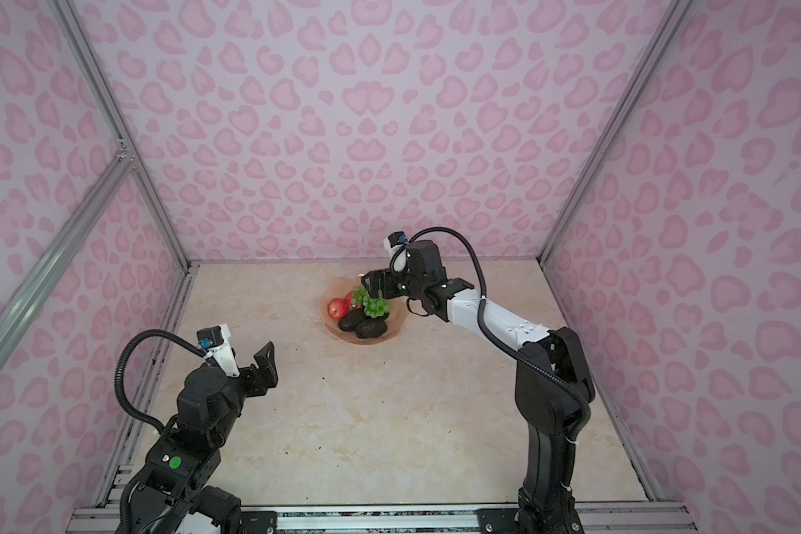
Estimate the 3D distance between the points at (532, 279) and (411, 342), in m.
0.47
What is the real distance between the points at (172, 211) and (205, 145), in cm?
25.3
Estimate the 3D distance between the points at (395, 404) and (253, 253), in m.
0.67
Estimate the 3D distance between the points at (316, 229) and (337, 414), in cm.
56.5
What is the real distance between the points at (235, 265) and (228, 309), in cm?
18.2
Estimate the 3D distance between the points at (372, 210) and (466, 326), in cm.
56.6
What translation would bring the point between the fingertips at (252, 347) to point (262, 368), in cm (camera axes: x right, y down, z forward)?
3.8, 2.3, -8.5
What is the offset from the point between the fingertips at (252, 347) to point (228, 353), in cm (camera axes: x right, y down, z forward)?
-1.4, -0.6, -10.8
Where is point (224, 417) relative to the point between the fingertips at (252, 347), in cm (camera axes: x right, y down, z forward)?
0.4, 7.4, -18.5
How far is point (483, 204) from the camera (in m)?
1.11
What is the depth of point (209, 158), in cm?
99.5
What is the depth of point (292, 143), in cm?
97.1
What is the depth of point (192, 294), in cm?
116.4
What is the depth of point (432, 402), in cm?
92.3
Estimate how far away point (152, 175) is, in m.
1.02
